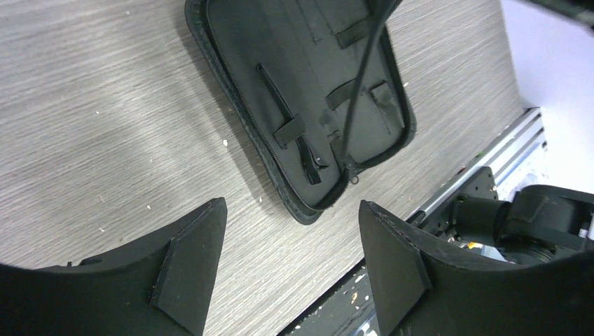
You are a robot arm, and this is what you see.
- depth diff point (215, 290) - point (191, 235) (meters): 0.164
- the case at (308, 69) camera depth (meters): 0.298
- point (252, 194) z distance from camera (meters): 0.280
- point (101, 37) or point (562, 84) farther away: point (562, 84)
- Distance (the case at (308, 69), point (283, 27)) (meters): 0.045
- point (422, 240) z distance from camera (meters): 0.090
- range to point (283, 27) (meters): 0.283
